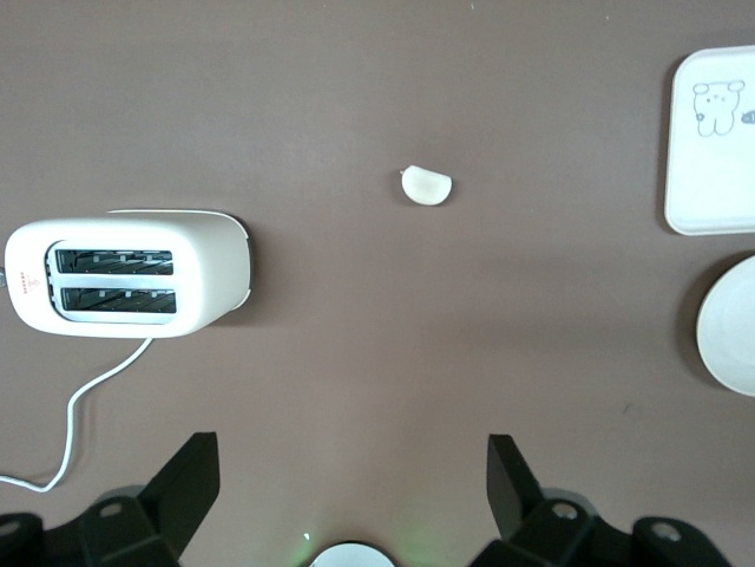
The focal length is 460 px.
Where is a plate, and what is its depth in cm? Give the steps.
Position in the image: (727, 312)
Edge pixels: (726, 273), (726, 385)
Size in pixels = 385 - 273 = 112 px
Physical size ≈ 15.4 cm
Depth = focal length · physical size / size in pixels = 460 · 15.4 / 112 = 63.2 cm
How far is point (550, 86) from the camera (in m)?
0.571
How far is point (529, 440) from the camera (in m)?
0.666
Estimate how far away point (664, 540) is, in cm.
9.2
